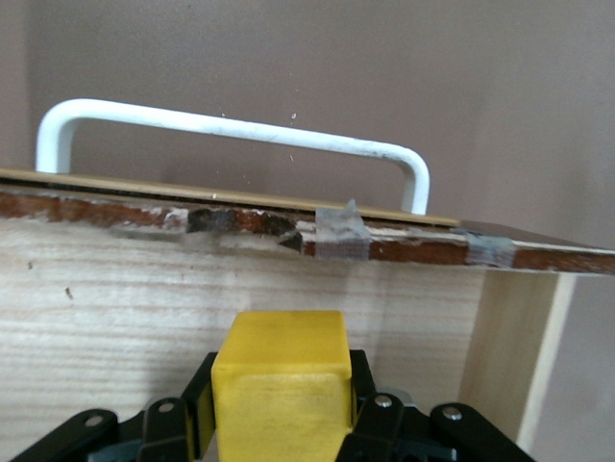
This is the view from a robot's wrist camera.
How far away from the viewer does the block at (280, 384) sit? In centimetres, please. approx. 13 centimetres
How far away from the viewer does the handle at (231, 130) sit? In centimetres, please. approx. 15 centimetres
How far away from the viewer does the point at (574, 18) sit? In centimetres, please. approx. 32 centimetres
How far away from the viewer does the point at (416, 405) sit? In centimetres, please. approx. 24 centimetres
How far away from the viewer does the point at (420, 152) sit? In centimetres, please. approx. 32 centimetres
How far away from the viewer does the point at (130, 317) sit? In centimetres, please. approx. 19 centimetres
